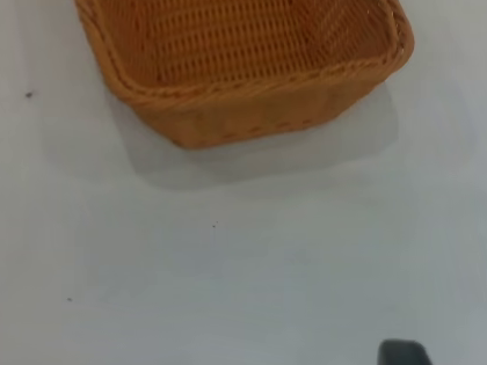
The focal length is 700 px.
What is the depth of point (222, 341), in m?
0.440
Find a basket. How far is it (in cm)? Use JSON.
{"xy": [232, 29], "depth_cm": 54.8}
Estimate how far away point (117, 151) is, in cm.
50.4
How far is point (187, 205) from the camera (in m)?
0.487
